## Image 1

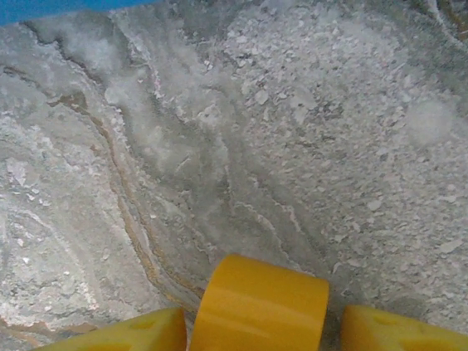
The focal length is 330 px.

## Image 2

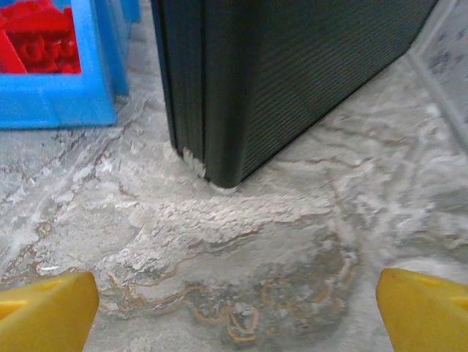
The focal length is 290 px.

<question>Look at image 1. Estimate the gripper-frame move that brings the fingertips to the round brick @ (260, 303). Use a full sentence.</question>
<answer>For the jaws to reach the round brick @ (260, 303), they need to travel 0.0 inches left, 0.7 inches up and 0.4 inches back.</answer>
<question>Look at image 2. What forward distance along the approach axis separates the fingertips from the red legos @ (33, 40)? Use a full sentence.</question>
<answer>The approach-axis offset between the TCP and the red legos @ (33, 40) is 7.4 inches.</answer>
